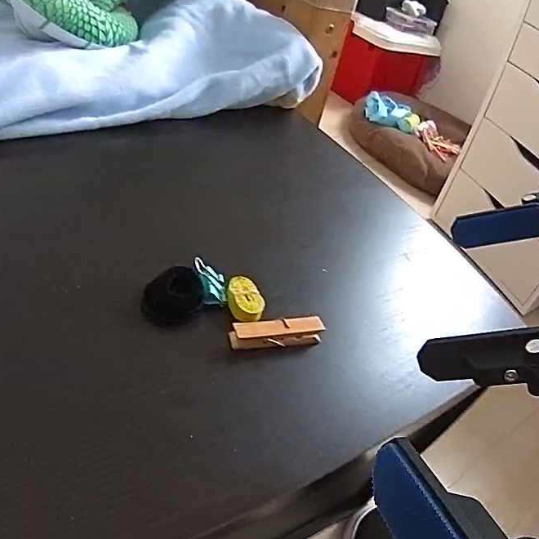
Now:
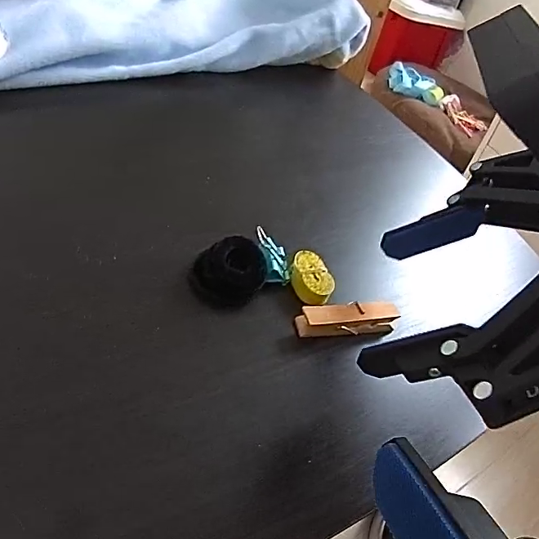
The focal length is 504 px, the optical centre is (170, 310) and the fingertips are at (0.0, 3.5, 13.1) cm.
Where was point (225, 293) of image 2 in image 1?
[169, 314]
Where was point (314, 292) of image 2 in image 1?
[245, 311]
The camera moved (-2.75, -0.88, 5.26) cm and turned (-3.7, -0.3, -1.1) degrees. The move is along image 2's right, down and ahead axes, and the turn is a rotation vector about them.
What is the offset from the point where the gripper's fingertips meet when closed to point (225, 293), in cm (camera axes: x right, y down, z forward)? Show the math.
Match in image 1: (169, 314)
Lens distortion: small
Corrected for the turn = (169, 314) rotated by (3.7, 0.3, 1.1) degrees = (172, 281)
Parallax in x = 172 - 225 = -53 px
Pixels from centre = 172 - 170 = 2 px
Depth = (focal length * move right - pixels from centre * move ahead) / parallax = (504 * (-2.75) - 2 * 5.26) / (-53) = (-1386 - 10.52) / (-53) = -1396.52 / (-53) = 26.3 cm
Right of the camera = (x - centre x) * depth / focal length = (225 - 170) * 26.3 / 504 = 2.9 cm
Down from the camera = (y - centre y) * depth / focal length = (293 - 310) * 26.3 / 504 = -0.9 cm
From the fingertips = (right, down, depth) - fingertips = (2.9, -0.9, 26.3) - (0.0, 3.5, 13.1) = (2.9, -4.4, 13.2) cm
Between the fingers? no
